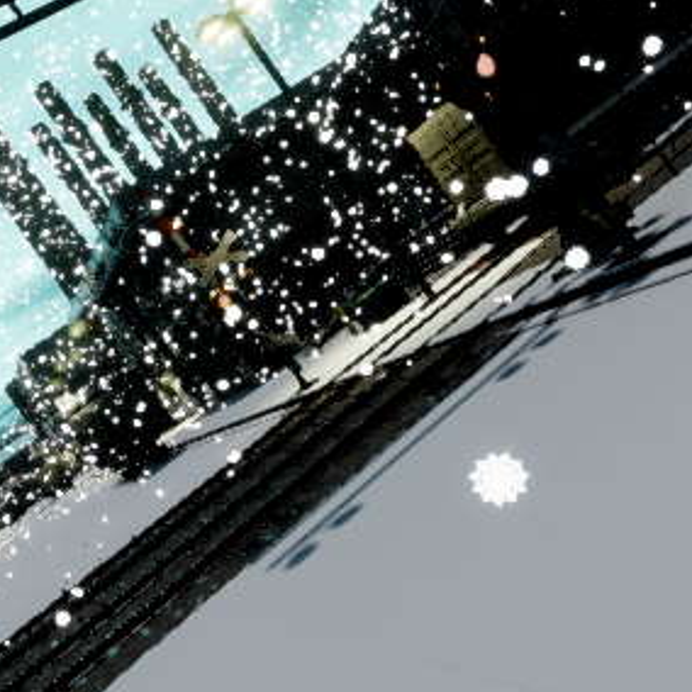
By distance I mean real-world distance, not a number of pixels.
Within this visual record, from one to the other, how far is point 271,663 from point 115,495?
100ft

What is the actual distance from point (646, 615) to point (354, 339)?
22.2 m

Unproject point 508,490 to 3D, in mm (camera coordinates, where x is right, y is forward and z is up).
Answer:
(488, 2525, -465)

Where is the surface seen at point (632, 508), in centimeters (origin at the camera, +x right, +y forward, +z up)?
(202, 597, -120)

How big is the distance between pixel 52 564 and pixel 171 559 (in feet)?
52.6

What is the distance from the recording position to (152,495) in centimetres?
2592

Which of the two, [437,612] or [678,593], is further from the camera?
[437,612]

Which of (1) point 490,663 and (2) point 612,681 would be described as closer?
(2) point 612,681

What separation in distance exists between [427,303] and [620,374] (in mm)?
13444

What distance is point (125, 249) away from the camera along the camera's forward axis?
3498 centimetres

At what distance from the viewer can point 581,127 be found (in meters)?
22.4

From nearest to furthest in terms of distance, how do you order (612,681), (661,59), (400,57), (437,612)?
(612,681)
(437,612)
(661,59)
(400,57)

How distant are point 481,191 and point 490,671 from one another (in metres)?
18.7

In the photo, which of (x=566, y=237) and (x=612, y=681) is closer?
(x=612, y=681)

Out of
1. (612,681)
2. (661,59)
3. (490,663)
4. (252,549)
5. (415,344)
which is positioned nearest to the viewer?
(612,681)

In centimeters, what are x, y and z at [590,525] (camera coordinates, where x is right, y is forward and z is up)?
(177, 606, -136)

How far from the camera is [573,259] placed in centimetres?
672

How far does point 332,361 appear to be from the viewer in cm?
2503

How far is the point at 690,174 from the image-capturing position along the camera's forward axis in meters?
15.3

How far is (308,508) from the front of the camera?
37.7 ft

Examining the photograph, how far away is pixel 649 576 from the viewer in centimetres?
504

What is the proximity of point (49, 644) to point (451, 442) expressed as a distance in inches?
352

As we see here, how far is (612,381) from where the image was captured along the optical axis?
28.5ft
